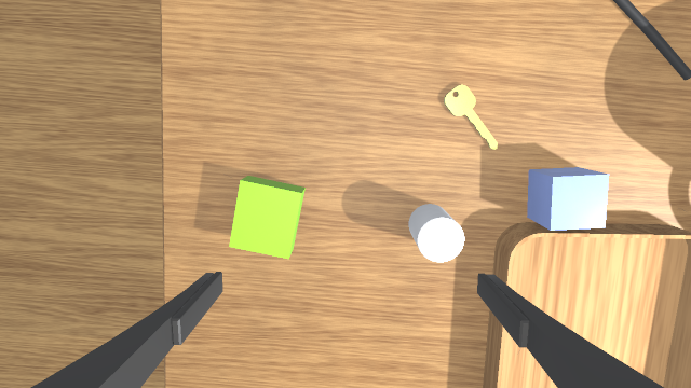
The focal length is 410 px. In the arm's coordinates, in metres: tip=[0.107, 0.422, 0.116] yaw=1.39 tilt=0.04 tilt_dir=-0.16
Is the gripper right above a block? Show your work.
Block: pixel (267, 217)
Spot straight below the gripper: (349, 197)
Offset right in the picture ≈ -0.056 m
Offset up in the picture ≈ -0.010 m
Picture right, in the arm's axes = (cos(yaw), sin(yaw)) = (cos(1.39), sin(1.39)) = (0.180, 0.984)
Picture up, in the arm's axes = (-sin(yaw), cos(yaw)) = (-0.984, 0.180)
Move = offset right · picture right + offset up · picture up = -0.056 · (0.180, 0.984) + (-0.010) · (-0.984, 0.180) = (0.000, -0.057) m
Target = tip + move = (0.107, 0.422) + (0.000, -0.057) = (0.107, 0.365) m
Distance to move = √(0.000² + (-0.057)²) = 0.057 m
Lined up (within 0.02 m)? 0.057 ≥ 0.02, so no
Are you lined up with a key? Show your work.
Key: pixel (465, 109)
Spot straight below the gripper: (349, 197)
Offset right in the picture ≈ 0.079 m
Offset up in the picture ≈ 0.062 m
Picture right, in the arm's axes = (cos(yaw), sin(yaw)) = (cos(1.39), sin(1.39)) = (0.180, 0.984)
Picture up, in the arm's axes = (-sin(yaw), cos(yaw)) = (-0.984, 0.180)
Move = offset right · picture right + offset up · picture up = 0.079 · (0.180, 0.984) + 0.062 · (-0.984, 0.180) = (-0.047, 0.089) m
Target = tip + move = (0.107, 0.422) + (-0.047, 0.089) = (0.060, 0.511) m
Distance to move = √((-0.047)² + 0.089²) = 0.101 m
Lined up (within 0.02 m)? 0.101 ≥ 0.02, so no
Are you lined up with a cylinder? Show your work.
Cylinder: pixel (436, 233)
Spot straight below the gripper: (349, 197)
Offset right in the picture ≈ 0.055 m
Offset up in the picture ≈ -0.015 m
Picture right, in the arm's axes = (cos(yaw), sin(yaw)) = (cos(1.39), sin(1.39)) = (0.180, 0.984)
Picture up, in the arm's axes = (-sin(yaw), cos(yaw)) = (-0.984, 0.180)
Move = offset right · picture right + offset up · picture up = 0.055 · (0.180, 0.984) + (-0.015) · (-0.984, 0.180) = (0.025, 0.051) m
Target = tip + move = (0.107, 0.422) + (0.025, 0.051) = (0.132, 0.473) m
Distance to move = √(0.025² + 0.051²) = 0.057 m
Lined up (within 0.02 m)? 0.057 ≥ 0.02, so no
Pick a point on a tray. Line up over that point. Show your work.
Tray: pixel (598, 298)
Spot straight below the gripper: (349, 197)
Offset right in the picture ≈ 0.186 m
Offset up in the picture ≈ -0.077 m
Picture right, in the arm's axes = (cos(yaw), sin(yaw)) = (cos(1.39), sin(1.39)) = (0.180, 0.984)
Picture up, in the arm's axes = (-sin(yaw), cos(yaw)) = (-0.984, 0.180)
Move = offset right · picture right + offset up · picture up = 0.186 · (0.180, 0.984) + (-0.077) · (-0.984, 0.180) = (0.109, 0.169) m
Target = tip + move = (0.107, 0.422) + (0.109, 0.169) = (0.216, 0.591) m
Distance to move = √(0.109² + 0.169²) = 0.201 m
Already lined up (within 0.02 m)? 0.201 ≥ 0.02, so no
